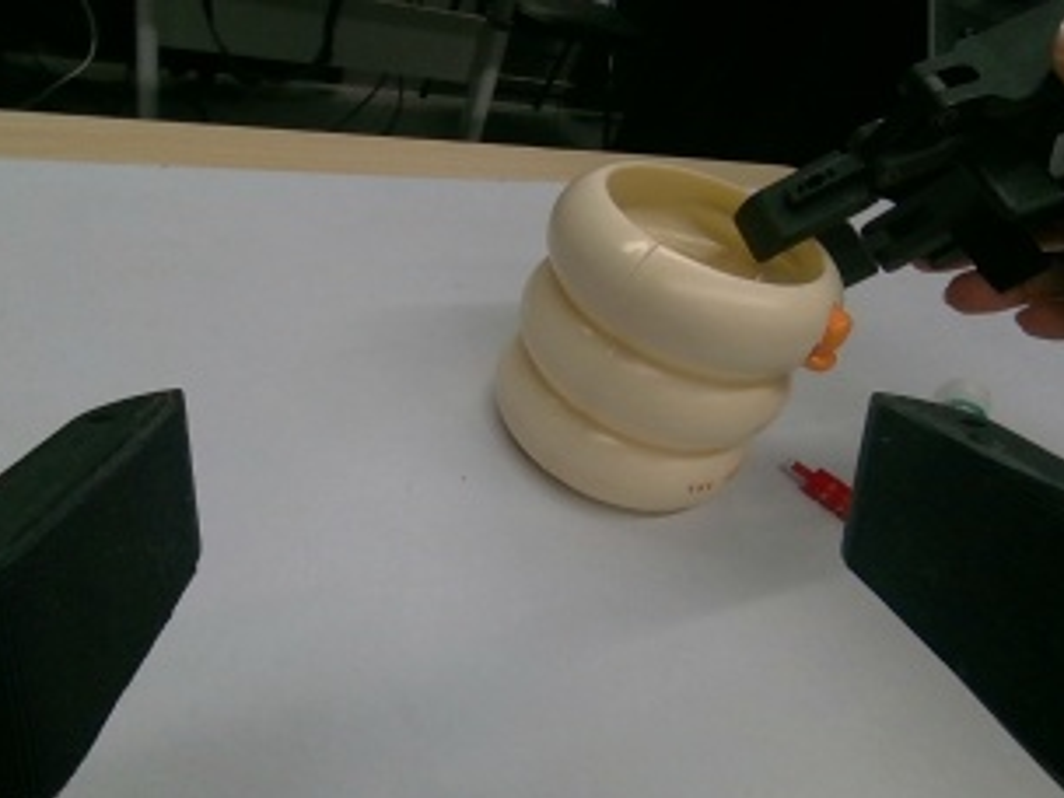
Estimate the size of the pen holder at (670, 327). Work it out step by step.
Real size: about 13.0 cm
Edge pixels: (617, 506), (729, 185)
Size in pixels = sqrt((729 - 617)^2 + (506 - 185)^2) = 340 px
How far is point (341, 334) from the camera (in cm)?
31.8
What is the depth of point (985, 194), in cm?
24.2
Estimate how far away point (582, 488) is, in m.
0.275
